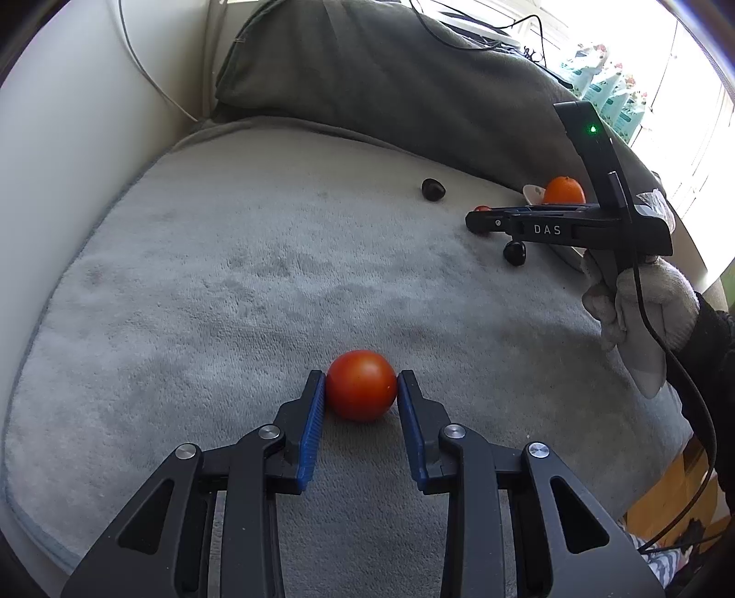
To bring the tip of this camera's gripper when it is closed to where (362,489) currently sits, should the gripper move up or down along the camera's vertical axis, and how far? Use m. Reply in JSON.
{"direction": "down", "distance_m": 0.042}

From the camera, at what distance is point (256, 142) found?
0.27 m

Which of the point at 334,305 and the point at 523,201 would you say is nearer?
the point at 334,305

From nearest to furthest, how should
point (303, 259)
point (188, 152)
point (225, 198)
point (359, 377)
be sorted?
1. point (359, 377)
2. point (303, 259)
3. point (225, 198)
4. point (188, 152)

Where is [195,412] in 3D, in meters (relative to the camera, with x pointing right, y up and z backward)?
(-0.073, -0.047, -0.101)

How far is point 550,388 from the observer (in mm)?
153

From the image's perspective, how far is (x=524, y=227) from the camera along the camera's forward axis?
16.9cm

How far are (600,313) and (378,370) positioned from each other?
0.630ft

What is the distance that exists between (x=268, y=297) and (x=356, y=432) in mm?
83

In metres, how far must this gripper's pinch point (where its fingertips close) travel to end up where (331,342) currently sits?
0.03

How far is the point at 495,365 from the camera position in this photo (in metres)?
0.16

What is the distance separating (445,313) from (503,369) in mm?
51

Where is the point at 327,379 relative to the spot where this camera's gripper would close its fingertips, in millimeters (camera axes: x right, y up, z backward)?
(-14, 5, 20)

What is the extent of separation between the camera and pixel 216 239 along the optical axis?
0.17 m

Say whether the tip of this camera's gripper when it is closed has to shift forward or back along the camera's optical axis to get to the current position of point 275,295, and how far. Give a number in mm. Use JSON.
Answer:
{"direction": "forward", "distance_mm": 19}

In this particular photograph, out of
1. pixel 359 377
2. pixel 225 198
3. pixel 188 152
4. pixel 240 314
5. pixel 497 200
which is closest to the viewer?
pixel 359 377

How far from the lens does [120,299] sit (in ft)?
0.40

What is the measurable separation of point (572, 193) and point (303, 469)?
0.40 metres

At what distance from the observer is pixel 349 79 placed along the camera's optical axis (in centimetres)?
25.6

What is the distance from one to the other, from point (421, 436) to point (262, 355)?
0.280 ft

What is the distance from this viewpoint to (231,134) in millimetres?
267

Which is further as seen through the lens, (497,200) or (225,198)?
(497,200)

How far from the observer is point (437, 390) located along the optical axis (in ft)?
0.45

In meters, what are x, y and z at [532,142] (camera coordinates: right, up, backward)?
(0.232, 0.222, -0.287)

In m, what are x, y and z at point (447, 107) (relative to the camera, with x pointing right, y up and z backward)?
(0.103, 0.238, -0.269)

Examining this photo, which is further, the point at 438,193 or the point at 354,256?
the point at 438,193

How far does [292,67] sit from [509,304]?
1.135 feet
